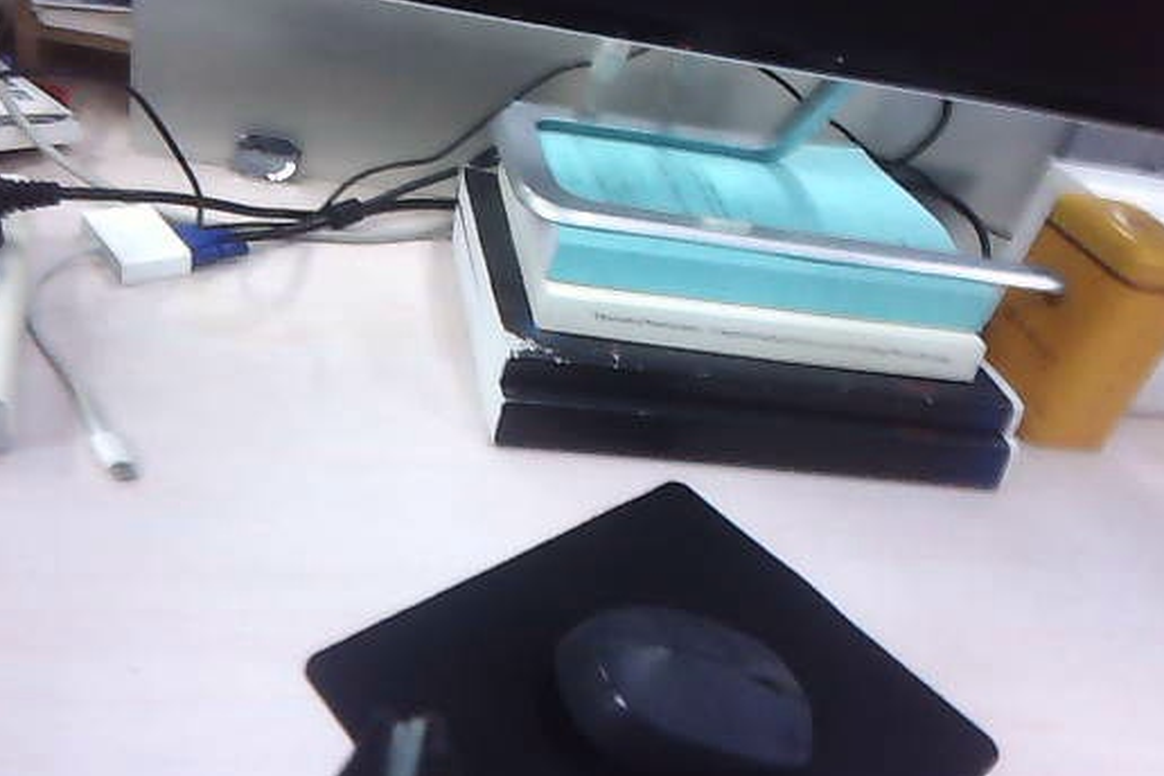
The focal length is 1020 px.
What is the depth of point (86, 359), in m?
0.49
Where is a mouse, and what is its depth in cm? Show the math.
Location: (682, 686)
Opposite edges: (683, 610), (683, 768)
Apparent size = 768 - 610 = 158 px
Actual size ≈ 5.9 cm
Depth = focal length × actual size / apparent size = 1020 × 5.9 / 158 = 38.1 cm
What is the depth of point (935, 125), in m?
0.76
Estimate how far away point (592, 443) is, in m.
0.51
